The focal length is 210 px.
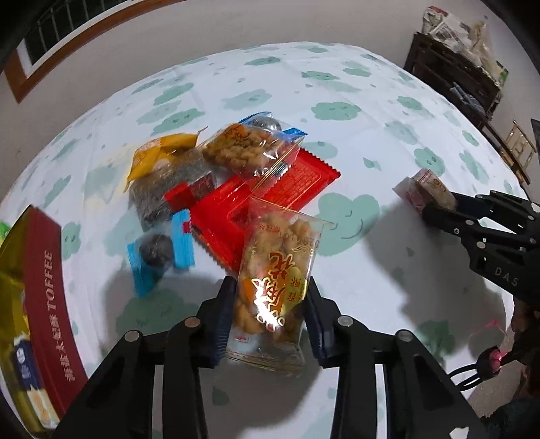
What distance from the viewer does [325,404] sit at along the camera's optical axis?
9.2cm

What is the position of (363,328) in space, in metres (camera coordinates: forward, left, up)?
(0.072, -0.038, -0.040)

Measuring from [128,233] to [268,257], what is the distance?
0.122 metres

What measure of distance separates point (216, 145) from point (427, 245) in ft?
0.625

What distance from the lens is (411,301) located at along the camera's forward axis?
0.119 metres

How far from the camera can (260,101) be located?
8.71 inches

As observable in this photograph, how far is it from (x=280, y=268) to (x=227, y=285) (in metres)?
0.029

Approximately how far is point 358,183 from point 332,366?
0.144m

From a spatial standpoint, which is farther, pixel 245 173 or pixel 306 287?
pixel 245 173

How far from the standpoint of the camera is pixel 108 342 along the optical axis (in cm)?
10.4

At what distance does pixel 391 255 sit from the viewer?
0.445ft

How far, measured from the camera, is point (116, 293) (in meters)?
0.122

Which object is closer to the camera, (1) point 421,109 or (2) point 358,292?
(2) point 358,292

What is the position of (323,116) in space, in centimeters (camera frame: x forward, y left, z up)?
(20.7, -6.2, 12.9)

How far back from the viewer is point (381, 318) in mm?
116

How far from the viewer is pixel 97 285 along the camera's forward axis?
0.123m

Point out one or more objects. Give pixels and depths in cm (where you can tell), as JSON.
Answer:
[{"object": "yellow packet", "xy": [159, 155], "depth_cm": 13.5}, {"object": "dark shelf", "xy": [456, 78]}, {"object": "red packet", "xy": [226, 210], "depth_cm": 13.6}]

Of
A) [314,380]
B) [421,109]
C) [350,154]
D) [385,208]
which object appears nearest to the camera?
[314,380]
